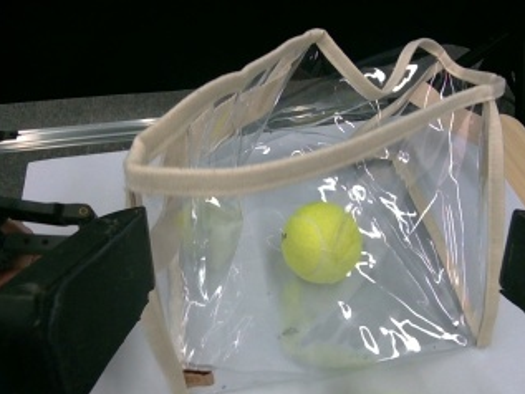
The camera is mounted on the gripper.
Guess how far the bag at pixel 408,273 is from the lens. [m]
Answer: 0.329 meters
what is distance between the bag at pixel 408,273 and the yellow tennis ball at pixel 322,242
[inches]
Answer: 4.1 inches
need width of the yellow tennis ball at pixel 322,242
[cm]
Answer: 6.4 centimeters
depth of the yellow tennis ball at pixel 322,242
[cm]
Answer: 27.4 centimeters
